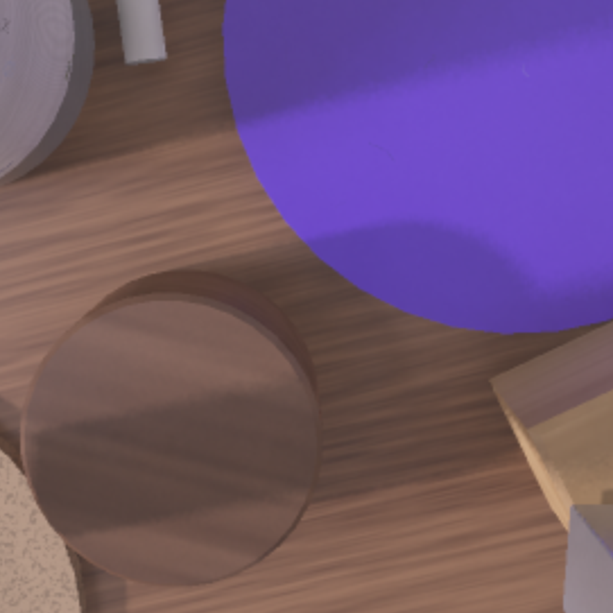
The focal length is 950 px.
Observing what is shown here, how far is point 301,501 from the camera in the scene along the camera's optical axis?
0.140 m

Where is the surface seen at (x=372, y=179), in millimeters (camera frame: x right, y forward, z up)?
(10, 151, 20)

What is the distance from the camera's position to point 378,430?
163 millimetres

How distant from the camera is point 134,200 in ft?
0.509

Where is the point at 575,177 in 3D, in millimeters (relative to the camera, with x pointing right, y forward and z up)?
(42, 151, 20)

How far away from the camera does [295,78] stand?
14.8 cm

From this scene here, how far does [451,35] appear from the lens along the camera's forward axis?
14.7 centimetres

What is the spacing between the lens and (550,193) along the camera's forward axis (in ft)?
0.498

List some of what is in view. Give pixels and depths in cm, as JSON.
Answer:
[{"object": "cylinder", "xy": [175, 430], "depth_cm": 13.7}]

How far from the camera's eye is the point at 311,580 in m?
0.168

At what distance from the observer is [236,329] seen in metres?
0.135
